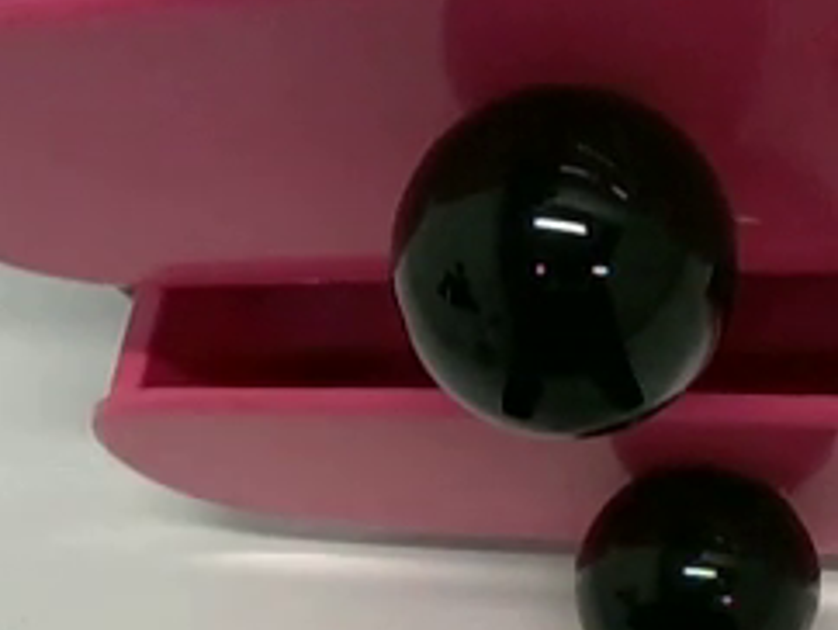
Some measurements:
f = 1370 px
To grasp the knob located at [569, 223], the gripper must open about 29 millimeters.
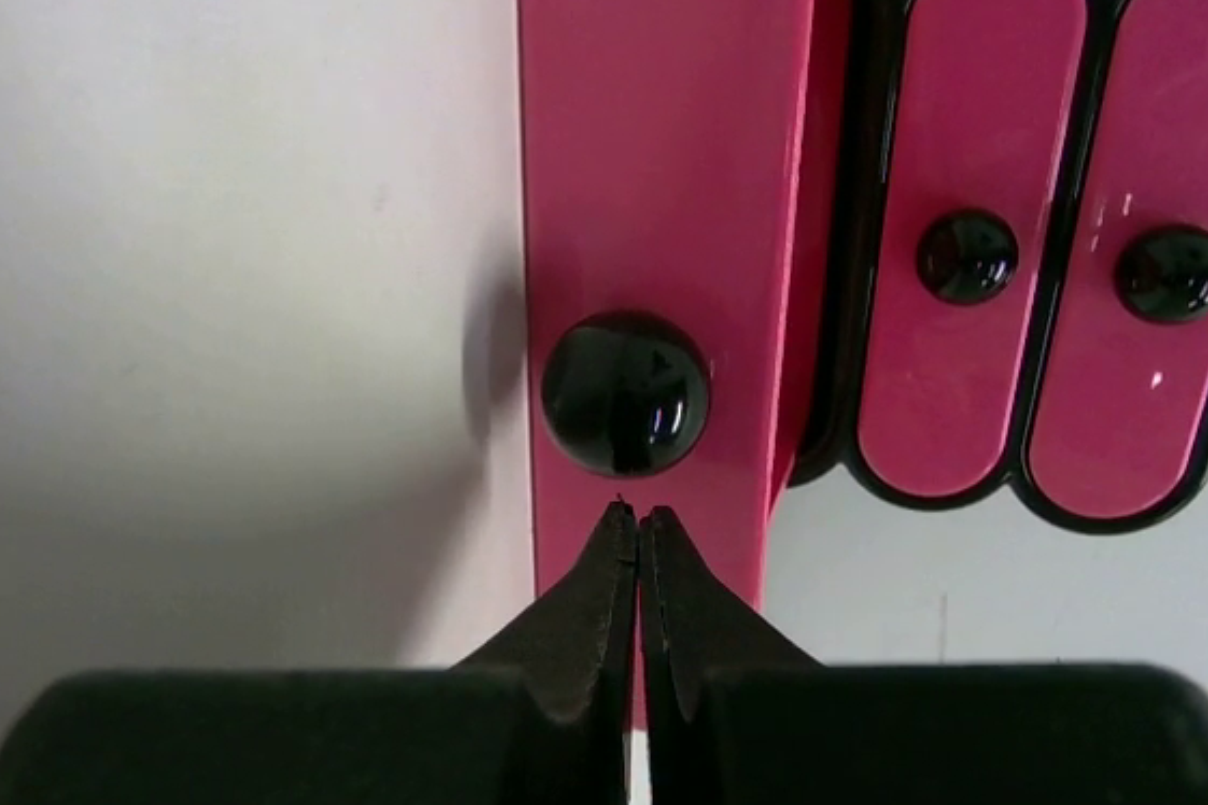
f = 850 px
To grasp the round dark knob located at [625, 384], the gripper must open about 29 millimeters.
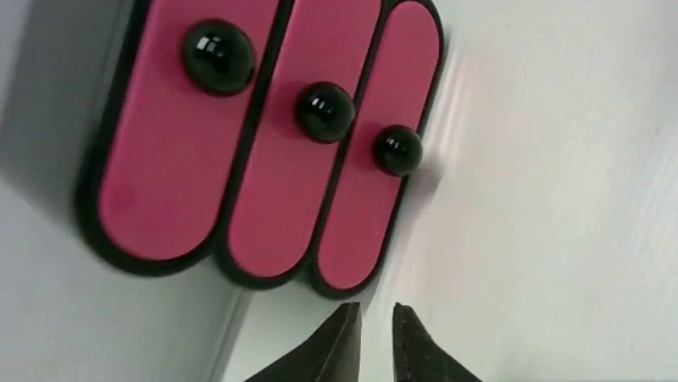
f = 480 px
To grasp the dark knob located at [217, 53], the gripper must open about 28 millimeters.
